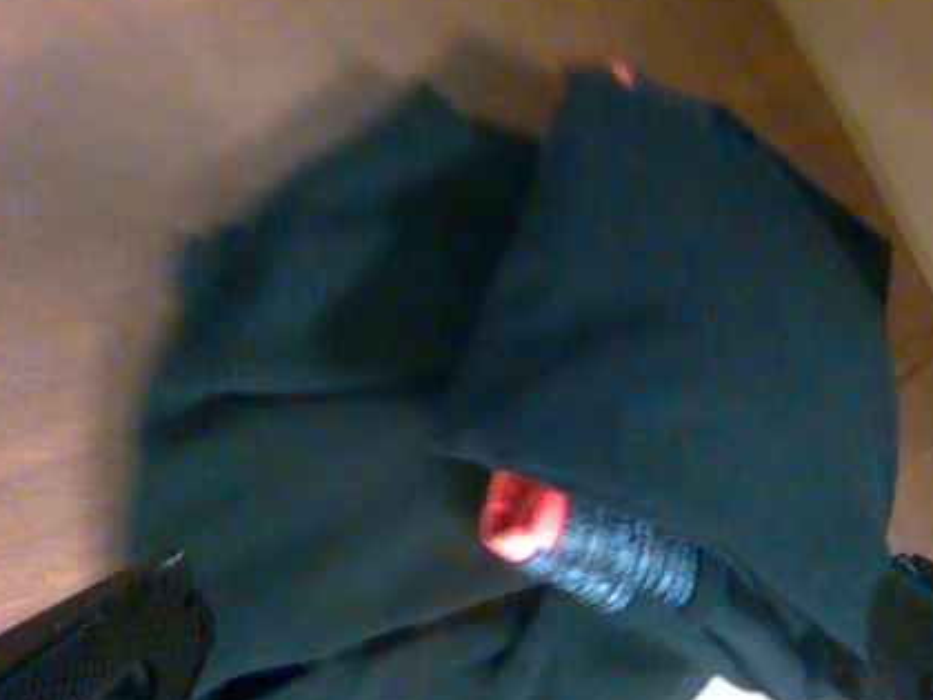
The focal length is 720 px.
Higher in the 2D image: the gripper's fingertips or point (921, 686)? the gripper's fingertips
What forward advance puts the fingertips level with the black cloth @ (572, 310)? 0.108m
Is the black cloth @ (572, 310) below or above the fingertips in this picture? above
